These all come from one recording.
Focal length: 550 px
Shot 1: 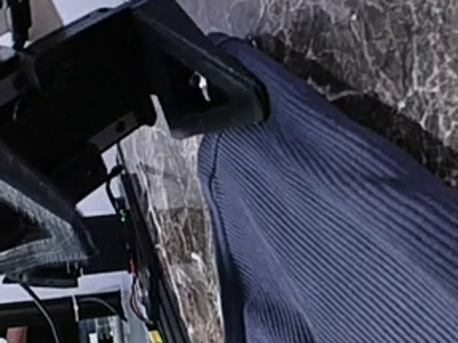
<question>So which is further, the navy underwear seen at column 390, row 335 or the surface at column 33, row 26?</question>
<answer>the surface at column 33, row 26</answer>
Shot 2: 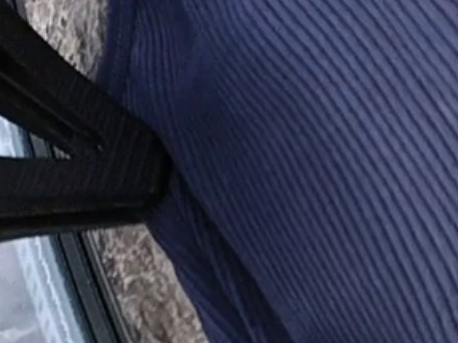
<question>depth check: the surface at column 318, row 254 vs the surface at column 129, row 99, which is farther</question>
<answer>Probably the surface at column 129, row 99.</answer>
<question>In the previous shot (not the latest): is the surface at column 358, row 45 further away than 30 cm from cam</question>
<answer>no</answer>
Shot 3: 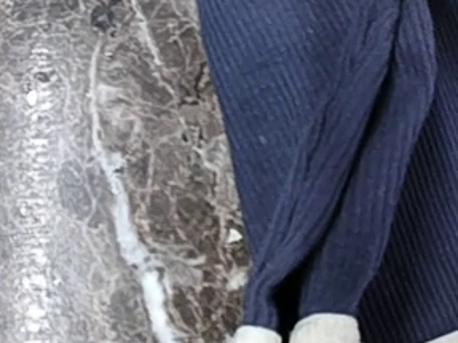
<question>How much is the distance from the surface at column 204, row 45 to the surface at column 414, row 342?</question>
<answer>Best guess: 9.3 cm.</answer>
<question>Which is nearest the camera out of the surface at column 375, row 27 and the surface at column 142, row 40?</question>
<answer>Pretty sure it's the surface at column 375, row 27.</answer>
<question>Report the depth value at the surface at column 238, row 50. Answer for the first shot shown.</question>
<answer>Depth: 20.5 cm.</answer>
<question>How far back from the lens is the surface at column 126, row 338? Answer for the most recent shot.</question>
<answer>Its depth is about 13.2 cm.</answer>
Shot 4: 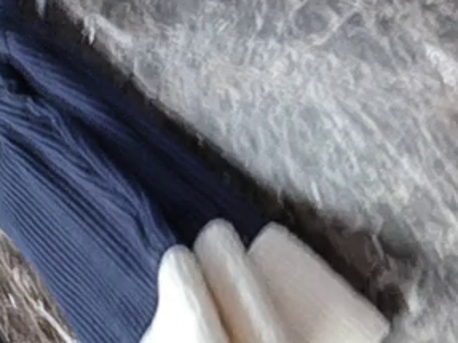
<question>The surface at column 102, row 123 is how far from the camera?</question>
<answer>14.3 cm from the camera.</answer>
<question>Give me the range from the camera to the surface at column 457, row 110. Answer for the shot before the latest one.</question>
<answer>The depth is 14.5 cm.</answer>
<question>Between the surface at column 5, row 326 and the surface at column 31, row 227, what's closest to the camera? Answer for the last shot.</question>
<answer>That's the surface at column 31, row 227.</answer>
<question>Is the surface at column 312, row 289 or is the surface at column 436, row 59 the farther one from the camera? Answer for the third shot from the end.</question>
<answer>That's the surface at column 312, row 289.</answer>
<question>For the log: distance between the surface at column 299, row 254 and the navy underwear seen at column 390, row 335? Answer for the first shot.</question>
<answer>Roughly 5.5 cm in a straight line.</answer>
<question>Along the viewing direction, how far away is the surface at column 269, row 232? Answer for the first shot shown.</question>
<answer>Maybe 19.8 cm.</answer>
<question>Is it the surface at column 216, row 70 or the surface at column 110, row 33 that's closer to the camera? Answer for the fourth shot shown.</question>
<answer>The surface at column 216, row 70 is closer.</answer>
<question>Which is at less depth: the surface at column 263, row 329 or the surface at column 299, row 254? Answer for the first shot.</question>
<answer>The surface at column 299, row 254 is closest.</answer>
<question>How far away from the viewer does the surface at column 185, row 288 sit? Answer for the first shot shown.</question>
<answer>It's about 38.5 cm away.</answer>
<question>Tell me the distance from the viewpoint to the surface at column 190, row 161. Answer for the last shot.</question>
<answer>I'd say 13.5 cm.</answer>
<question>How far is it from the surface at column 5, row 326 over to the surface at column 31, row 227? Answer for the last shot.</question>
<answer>roughly 14.3 cm</answer>
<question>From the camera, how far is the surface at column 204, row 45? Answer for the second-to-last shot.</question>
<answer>That's 14.2 cm.</answer>
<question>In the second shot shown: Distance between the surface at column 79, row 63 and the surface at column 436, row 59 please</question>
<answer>About 15.0 cm apart.</answer>
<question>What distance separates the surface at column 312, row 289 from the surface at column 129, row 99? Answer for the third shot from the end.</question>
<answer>About 7.5 cm apart.</answer>
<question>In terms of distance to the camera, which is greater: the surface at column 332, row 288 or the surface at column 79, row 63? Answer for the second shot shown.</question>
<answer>the surface at column 79, row 63</answer>
